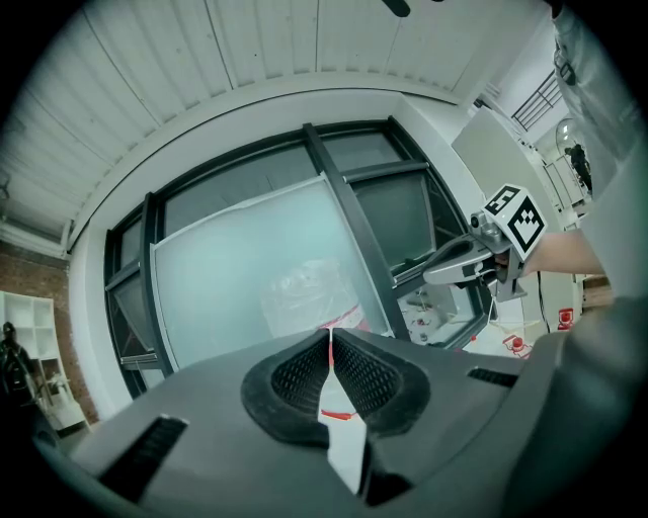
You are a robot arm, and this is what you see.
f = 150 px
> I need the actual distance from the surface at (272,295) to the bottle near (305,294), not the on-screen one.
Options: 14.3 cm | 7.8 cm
7.8 cm
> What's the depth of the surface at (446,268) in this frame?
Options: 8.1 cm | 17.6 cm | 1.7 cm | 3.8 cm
17.6 cm
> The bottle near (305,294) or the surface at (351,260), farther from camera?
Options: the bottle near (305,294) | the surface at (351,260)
the surface at (351,260)
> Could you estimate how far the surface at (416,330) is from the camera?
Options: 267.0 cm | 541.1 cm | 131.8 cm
131.8 cm
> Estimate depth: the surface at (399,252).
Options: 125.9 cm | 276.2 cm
125.9 cm
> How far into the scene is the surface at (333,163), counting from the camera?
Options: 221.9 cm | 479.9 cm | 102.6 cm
102.6 cm
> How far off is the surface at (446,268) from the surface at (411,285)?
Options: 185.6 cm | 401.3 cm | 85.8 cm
85.8 cm
